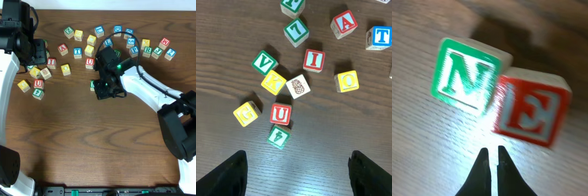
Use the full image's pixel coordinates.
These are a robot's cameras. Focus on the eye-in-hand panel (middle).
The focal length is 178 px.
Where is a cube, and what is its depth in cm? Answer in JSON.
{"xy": [344, 23], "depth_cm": 27.3}
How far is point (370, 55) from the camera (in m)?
0.304
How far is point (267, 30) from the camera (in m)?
0.304
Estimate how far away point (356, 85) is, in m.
0.278
